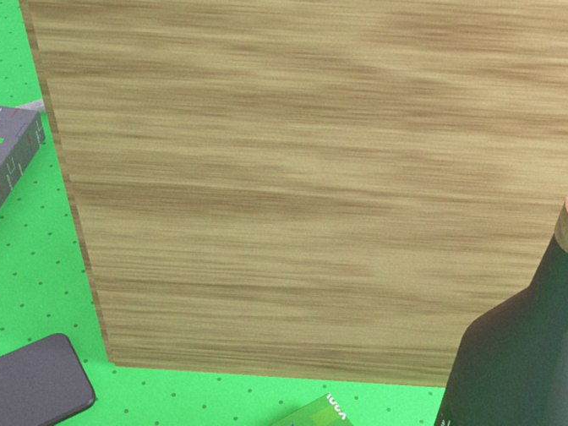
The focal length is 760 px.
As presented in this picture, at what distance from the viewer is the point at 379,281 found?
51.2cm

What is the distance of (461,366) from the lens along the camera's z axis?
1.294 feet

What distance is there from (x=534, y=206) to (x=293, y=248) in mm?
152

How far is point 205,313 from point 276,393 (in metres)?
0.096

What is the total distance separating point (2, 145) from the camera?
0.734m

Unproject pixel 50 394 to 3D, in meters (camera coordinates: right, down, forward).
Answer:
(-0.176, 0.137, 0.580)

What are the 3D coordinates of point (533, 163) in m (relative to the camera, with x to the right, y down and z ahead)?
(0.142, -0.028, 0.430)

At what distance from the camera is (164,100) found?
416 millimetres

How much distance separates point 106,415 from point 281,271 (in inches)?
7.32

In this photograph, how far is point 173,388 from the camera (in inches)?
23.42

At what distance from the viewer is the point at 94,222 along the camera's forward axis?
1.605 ft

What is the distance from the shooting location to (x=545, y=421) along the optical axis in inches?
14.50

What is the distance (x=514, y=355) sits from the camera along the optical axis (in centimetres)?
36.4

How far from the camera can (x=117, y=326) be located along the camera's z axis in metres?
0.568

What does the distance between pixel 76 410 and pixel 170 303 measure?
115 mm

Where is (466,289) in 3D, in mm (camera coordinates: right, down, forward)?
(123, 52, 512)
